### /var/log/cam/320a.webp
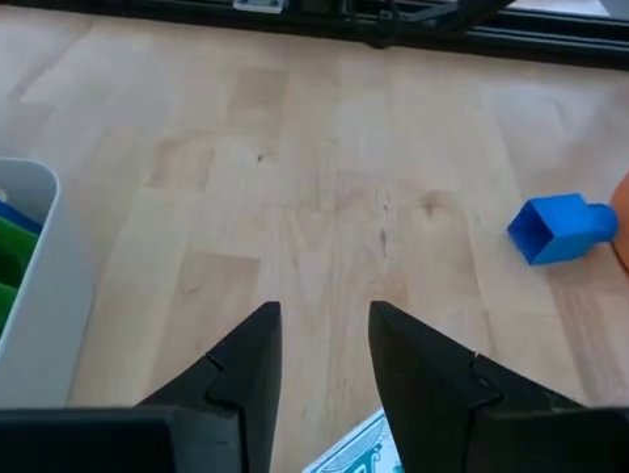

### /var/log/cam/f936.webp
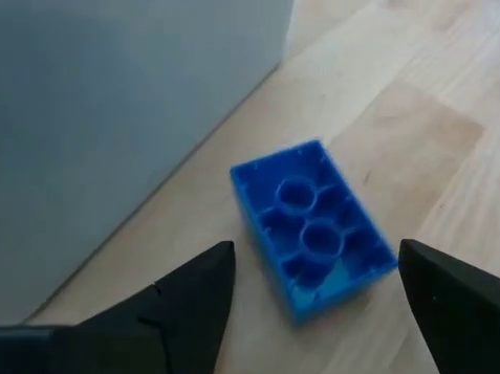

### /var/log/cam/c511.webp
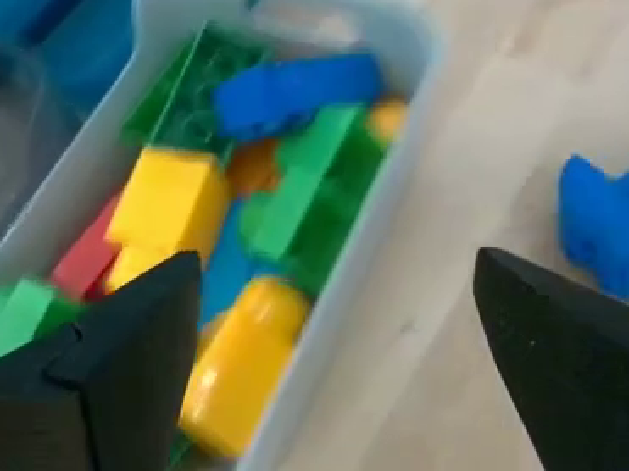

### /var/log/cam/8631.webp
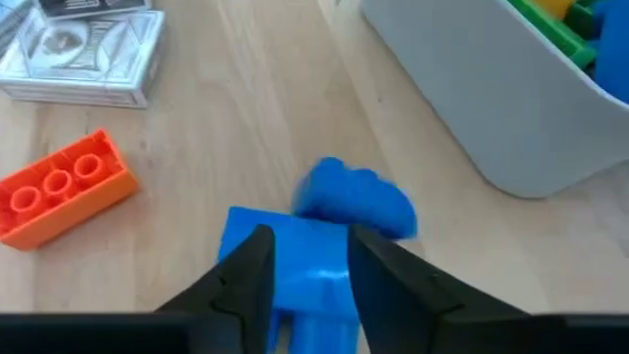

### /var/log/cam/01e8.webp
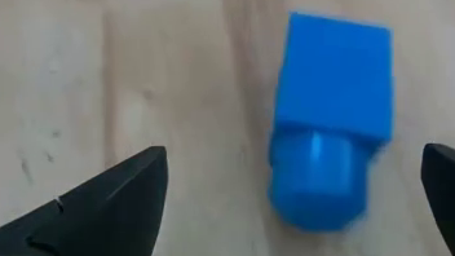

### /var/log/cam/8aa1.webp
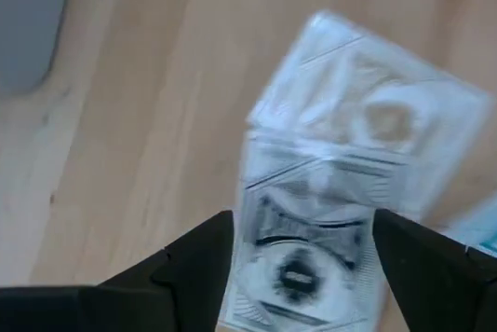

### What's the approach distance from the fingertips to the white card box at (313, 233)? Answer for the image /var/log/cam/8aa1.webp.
0.010 metres

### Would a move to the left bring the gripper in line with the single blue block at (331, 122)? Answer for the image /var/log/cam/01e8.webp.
no

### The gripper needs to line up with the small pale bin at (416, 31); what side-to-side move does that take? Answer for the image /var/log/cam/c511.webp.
0.039 metres right

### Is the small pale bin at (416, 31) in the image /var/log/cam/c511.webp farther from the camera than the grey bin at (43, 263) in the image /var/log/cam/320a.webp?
yes

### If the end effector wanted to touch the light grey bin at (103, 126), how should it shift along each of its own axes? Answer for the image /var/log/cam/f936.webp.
0.053 metres left; 0.042 metres up; 0.015 metres back

